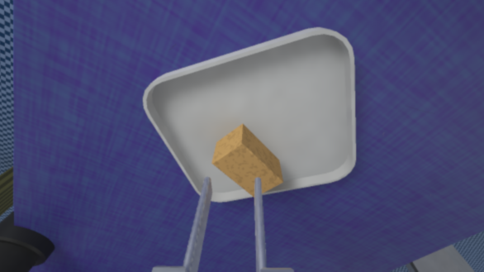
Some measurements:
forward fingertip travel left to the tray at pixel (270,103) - 67 mm.
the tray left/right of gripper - Right.
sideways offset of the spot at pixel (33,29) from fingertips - 159 mm left.
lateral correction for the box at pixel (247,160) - 10 mm right.
